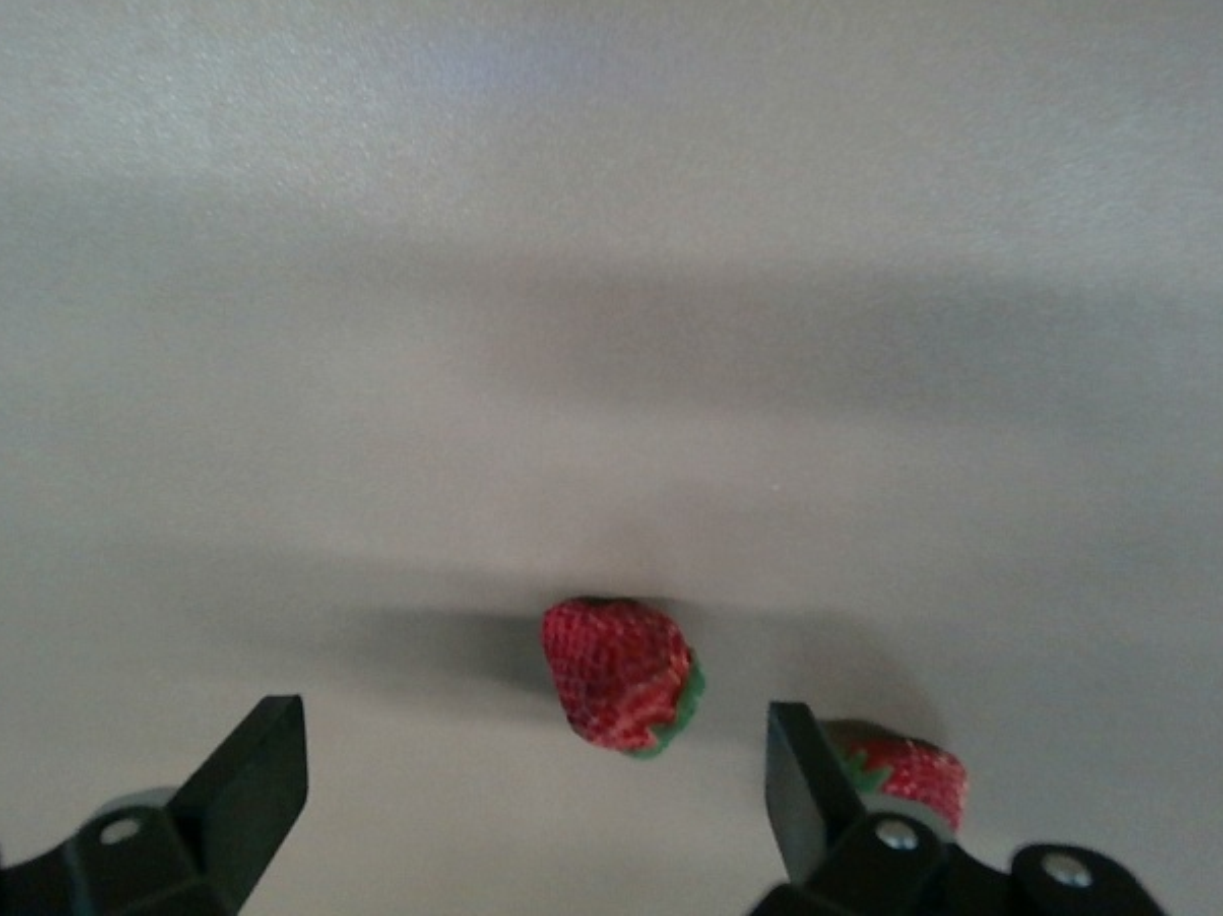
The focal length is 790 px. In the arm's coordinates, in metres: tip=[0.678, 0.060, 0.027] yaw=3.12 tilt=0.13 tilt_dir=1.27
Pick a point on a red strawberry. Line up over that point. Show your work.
Red strawberry: pixel (628, 681)
Going straight down, the gripper lands at: (548, 692)
Gap right in the image ≈ 0.018 m
Gap up in the image ≈ 0.006 m
Image right, in the arm's axes = (cos(yaw), sin(yaw)) = (cos(3.12), sin(3.12)) = (-1.000, 0.022)
Image up, in the arm's axes = (-sin(yaw), cos(yaw)) = (-0.022, -1.000)
Move = gap right × image right + gap up × image up = 0.018 × (-1.000, 0.022) + 0.006 × (-0.022, -1.000) = (-0.018, -0.006) m
Target = tip + move = (0.678, 0.060) + (-0.018, -0.006) = (0.660, 0.054) m
Distance to move = √((-0.018)² + (-0.006)²) = 0.019 m
Lined up before moving (within 0.02 m)? 0.019 < 0.02, so yes
